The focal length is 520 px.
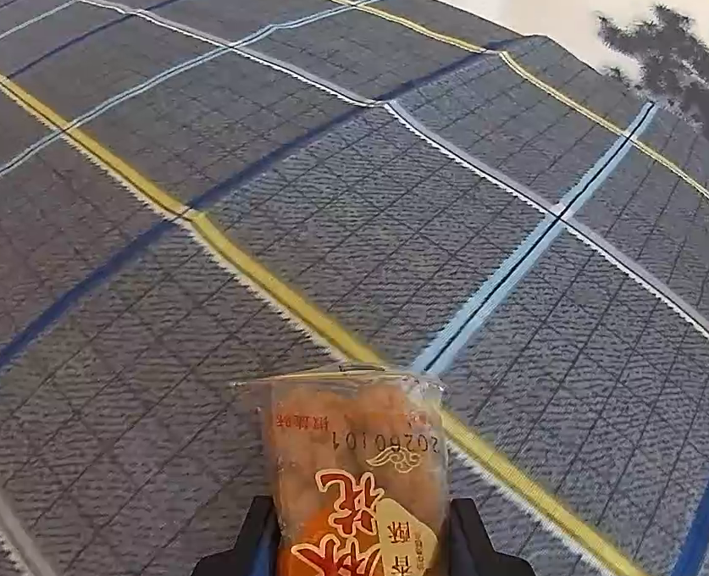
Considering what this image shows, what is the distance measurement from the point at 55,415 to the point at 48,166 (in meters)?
0.13

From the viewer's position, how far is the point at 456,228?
7.68 inches

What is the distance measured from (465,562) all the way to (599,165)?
8.38 inches

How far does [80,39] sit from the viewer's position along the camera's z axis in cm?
29.5

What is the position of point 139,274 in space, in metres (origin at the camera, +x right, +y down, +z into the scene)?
(-0.073, -0.007, 0.168)

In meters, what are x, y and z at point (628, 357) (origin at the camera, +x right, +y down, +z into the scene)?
(0.097, 0.021, 0.166)

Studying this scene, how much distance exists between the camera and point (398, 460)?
0.12m

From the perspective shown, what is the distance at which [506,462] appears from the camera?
5.42 inches

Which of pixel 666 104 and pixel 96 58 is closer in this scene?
pixel 96 58

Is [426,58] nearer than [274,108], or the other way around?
[274,108]

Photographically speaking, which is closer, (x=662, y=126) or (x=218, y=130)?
(x=218, y=130)

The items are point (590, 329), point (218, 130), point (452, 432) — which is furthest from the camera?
point (218, 130)

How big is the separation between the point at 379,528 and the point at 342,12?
332mm

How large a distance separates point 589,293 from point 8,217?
0.24 meters

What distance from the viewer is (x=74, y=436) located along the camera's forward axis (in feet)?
0.43

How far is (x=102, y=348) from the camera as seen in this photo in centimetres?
14.9

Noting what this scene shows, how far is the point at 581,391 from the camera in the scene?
15.5 cm

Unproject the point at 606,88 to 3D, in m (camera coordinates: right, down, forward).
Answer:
(0.163, -0.139, 0.301)

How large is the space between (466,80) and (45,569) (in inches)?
11.24

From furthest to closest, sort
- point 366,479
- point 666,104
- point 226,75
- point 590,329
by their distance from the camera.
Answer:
point 666,104, point 226,75, point 590,329, point 366,479

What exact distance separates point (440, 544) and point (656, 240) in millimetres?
177

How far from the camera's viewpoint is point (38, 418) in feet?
0.43

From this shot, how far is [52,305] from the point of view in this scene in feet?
0.52
